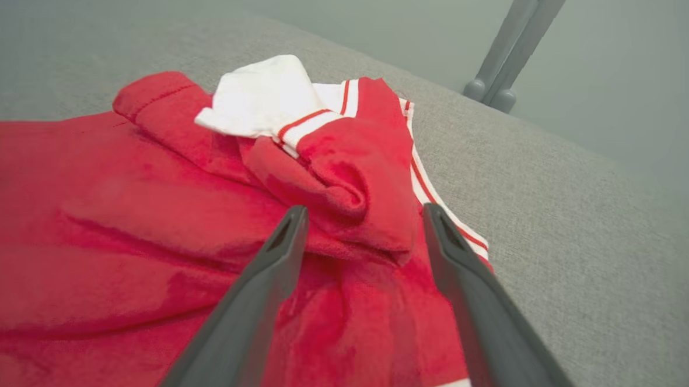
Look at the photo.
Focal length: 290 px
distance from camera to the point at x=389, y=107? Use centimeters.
23.1 centimeters.

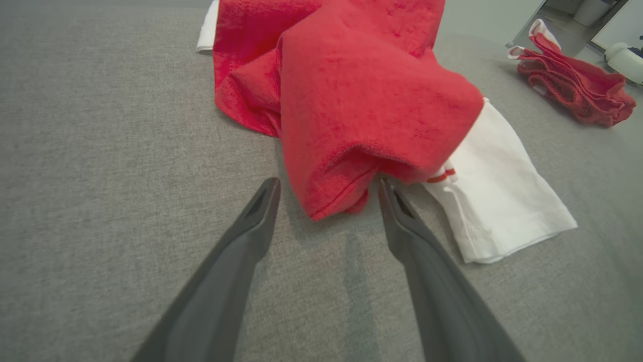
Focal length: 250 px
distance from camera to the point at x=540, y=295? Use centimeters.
14.6 centimeters.

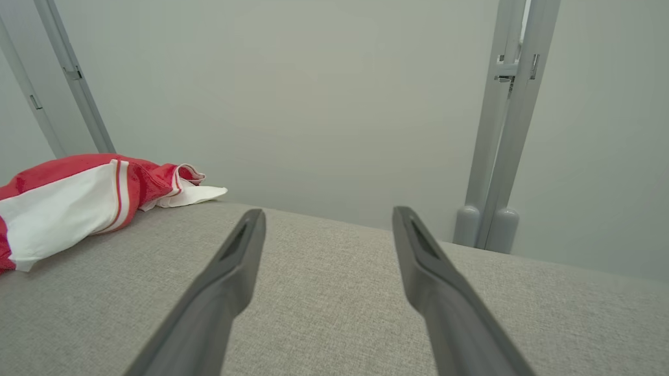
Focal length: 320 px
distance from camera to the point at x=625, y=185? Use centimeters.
50.3 centimeters.

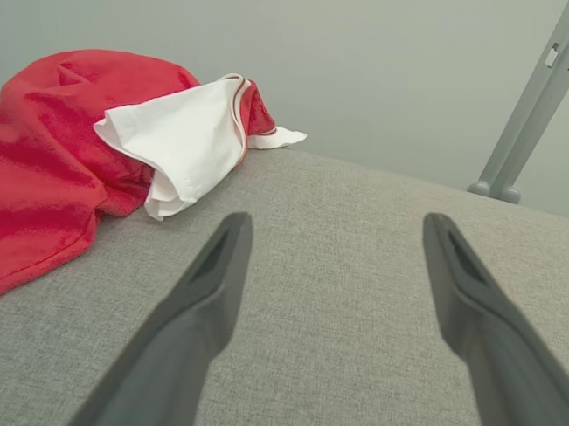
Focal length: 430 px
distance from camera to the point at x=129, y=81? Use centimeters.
36.3 centimeters.

